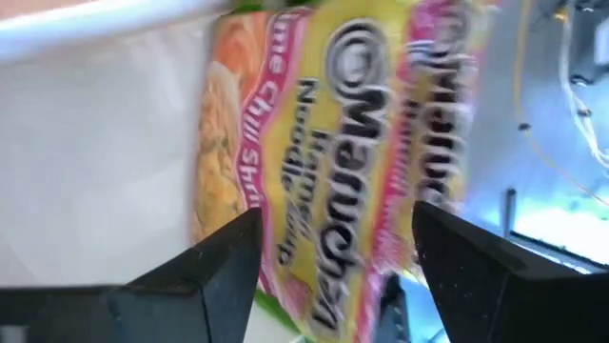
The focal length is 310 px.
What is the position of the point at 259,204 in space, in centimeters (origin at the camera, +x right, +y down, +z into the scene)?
(-2.0, 1.4, 13.9)

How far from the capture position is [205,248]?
7.3 cm

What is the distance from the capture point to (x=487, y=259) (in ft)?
0.224

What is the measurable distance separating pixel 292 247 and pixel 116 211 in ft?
0.299

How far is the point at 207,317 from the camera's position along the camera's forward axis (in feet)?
0.203

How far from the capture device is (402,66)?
10.5cm

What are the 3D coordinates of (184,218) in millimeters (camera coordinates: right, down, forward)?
(-67, 26, 172)

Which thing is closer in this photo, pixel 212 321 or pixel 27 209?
pixel 212 321

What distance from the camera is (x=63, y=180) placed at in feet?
0.448

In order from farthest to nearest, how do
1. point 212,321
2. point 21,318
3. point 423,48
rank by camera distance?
point 423,48, point 212,321, point 21,318

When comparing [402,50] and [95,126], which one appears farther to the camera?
[95,126]

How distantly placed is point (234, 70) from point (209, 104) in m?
0.024

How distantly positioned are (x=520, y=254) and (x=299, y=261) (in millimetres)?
79

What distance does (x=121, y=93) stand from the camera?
14.3 cm

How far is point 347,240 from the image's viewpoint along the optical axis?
115mm

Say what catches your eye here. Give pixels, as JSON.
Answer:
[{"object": "green-with-pink noodle packet", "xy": [333, 143]}]

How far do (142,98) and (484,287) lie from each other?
15.6 centimetres

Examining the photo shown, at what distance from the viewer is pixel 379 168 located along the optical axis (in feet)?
0.356
